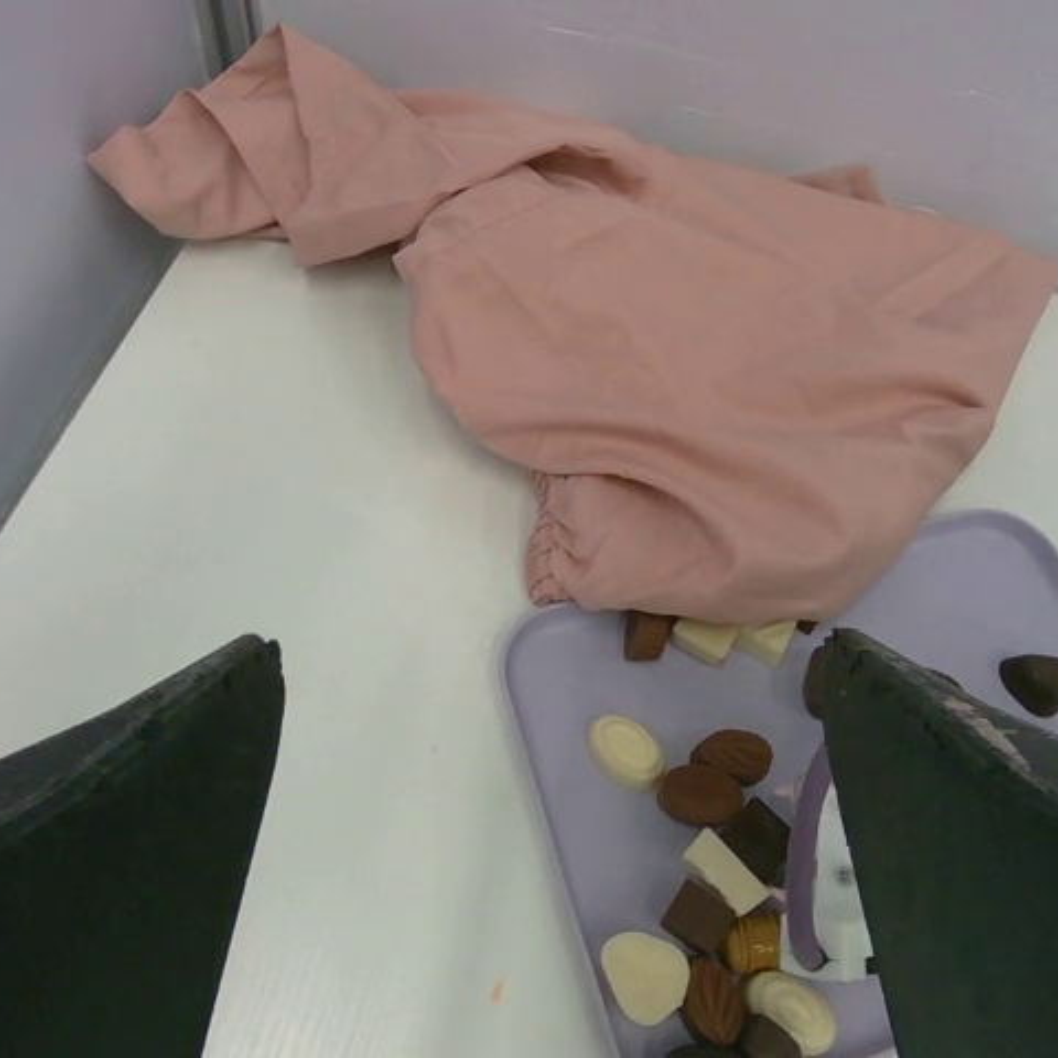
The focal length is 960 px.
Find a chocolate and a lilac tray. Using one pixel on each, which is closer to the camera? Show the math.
Chocolate: at (702, 796), depth ≈ 40.2 cm
Lilac tray: at (979, 583), depth ≈ 49.9 cm
Compare the depths: 40.2 < 49.9
Closer: chocolate
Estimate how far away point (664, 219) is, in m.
0.52
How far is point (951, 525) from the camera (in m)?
0.51
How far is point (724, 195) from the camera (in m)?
0.59
